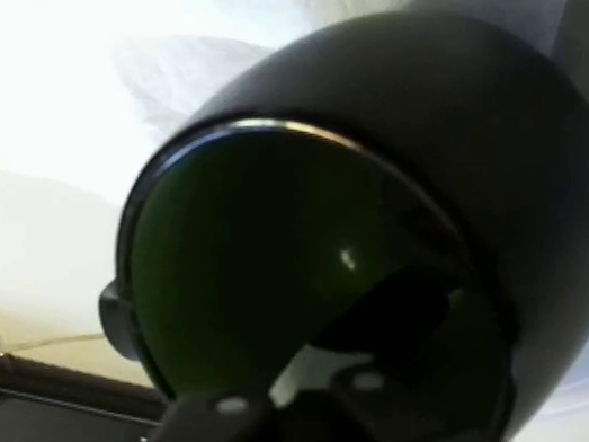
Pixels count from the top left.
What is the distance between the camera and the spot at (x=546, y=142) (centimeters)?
16.3 centimeters
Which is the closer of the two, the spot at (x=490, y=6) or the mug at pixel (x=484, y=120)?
The mug at pixel (x=484, y=120)
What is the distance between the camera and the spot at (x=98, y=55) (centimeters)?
27.6 centimeters
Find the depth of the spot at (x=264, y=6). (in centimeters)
24.0 centimeters
